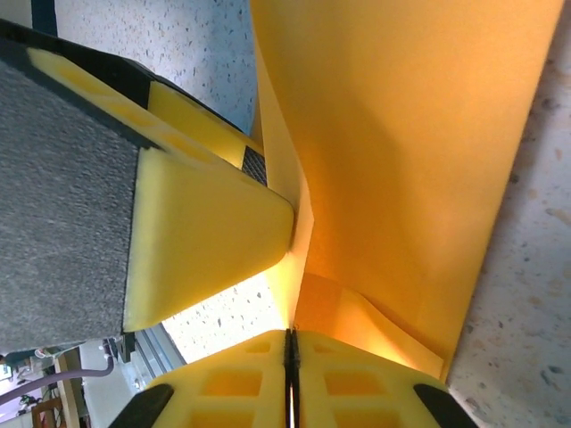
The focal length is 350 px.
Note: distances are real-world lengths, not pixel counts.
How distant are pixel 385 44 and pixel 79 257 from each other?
8.5cm

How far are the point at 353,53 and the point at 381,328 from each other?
0.258 ft

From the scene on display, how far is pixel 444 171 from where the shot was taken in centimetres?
8.1

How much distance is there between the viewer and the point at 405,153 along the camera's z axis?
8.9 cm

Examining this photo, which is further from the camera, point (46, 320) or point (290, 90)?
point (290, 90)

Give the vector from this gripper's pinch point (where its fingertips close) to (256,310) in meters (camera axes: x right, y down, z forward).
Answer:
(-0.015, 0.008, 0.065)

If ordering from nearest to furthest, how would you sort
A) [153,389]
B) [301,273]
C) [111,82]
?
[153,389]
[301,273]
[111,82]

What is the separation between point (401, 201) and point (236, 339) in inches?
4.79

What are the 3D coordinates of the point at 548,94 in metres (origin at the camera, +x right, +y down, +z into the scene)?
(0.049, -0.023, 0.065)

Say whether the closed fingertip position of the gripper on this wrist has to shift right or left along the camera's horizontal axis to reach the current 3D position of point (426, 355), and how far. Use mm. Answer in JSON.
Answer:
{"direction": "right", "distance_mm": 35}

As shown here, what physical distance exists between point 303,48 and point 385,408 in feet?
0.338

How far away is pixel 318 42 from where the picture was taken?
0.352ft

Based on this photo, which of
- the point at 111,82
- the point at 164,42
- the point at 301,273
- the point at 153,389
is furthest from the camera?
the point at 164,42

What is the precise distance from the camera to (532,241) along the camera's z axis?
70 millimetres

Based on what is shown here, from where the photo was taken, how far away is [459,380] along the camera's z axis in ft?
0.282

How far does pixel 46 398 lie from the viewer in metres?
1.644

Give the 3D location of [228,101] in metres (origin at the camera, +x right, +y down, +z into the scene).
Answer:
(-0.026, -0.051, 0.154)

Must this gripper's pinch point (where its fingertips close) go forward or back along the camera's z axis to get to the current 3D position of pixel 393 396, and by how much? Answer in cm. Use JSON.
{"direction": "back", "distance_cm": 3.4}

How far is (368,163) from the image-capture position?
98 millimetres

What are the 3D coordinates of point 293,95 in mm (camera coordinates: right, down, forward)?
(2, -42, 119)

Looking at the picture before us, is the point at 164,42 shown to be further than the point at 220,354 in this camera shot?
Yes

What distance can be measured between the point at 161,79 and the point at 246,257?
89 millimetres

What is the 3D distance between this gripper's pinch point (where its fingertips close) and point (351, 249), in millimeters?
34

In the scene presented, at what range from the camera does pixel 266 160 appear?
109mm

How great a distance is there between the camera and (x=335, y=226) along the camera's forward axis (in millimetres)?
112

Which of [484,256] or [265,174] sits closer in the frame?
[484,256]

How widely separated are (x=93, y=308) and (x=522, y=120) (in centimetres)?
8.9
